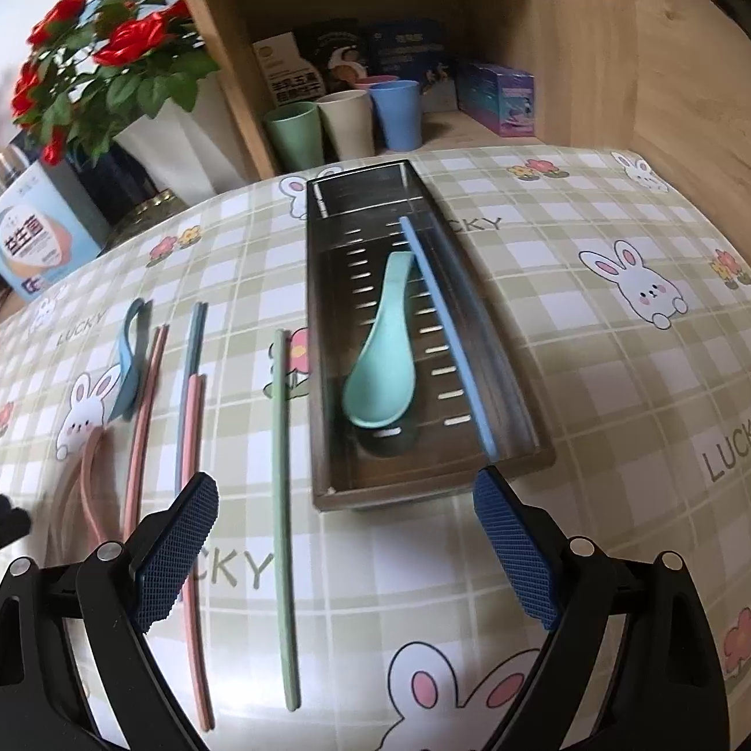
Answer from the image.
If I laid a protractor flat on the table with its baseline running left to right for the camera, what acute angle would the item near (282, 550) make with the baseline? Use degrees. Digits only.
83
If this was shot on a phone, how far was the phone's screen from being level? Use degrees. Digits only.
35
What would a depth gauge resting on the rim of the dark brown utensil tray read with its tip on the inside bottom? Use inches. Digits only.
1.6
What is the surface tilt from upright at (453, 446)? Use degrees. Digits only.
88
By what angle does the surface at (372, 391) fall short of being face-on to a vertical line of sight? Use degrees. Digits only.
8
